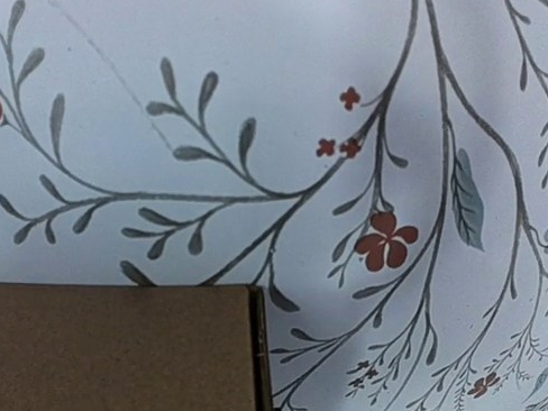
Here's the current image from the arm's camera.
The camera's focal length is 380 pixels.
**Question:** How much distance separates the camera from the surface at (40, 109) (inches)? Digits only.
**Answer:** 2.5

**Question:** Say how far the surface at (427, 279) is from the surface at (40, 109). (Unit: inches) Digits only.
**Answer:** 3.7

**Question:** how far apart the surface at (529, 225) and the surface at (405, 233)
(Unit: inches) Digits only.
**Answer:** 1.5

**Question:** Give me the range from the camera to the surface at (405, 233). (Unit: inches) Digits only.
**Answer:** 3.3

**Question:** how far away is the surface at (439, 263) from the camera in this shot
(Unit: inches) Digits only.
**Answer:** 3.5

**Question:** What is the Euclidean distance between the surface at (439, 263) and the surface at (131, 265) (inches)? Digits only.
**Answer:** 2.9

